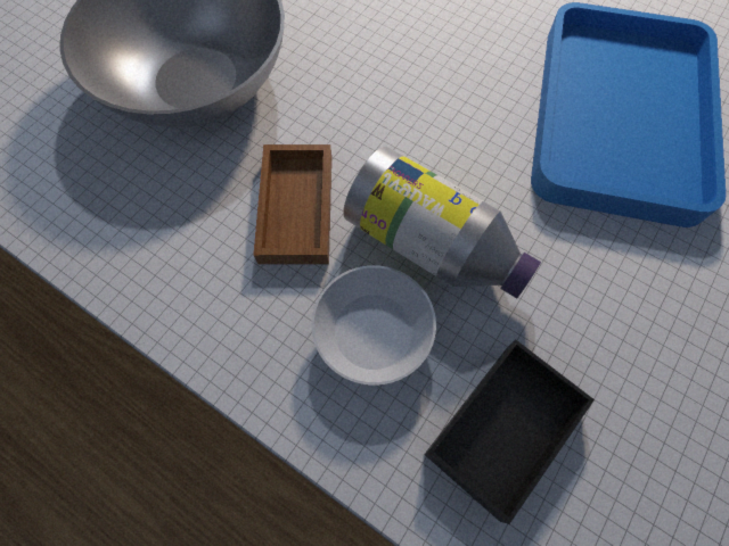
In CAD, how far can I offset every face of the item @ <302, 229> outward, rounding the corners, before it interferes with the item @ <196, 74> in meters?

0.03m.

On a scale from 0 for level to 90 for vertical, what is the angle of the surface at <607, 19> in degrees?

90 degrees.

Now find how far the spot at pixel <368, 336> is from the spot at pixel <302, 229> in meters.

0.10m.

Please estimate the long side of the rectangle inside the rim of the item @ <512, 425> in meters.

0.09m.

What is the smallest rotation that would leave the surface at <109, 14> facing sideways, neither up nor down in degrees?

26 degrees.

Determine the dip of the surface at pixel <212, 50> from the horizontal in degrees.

4 degrees.

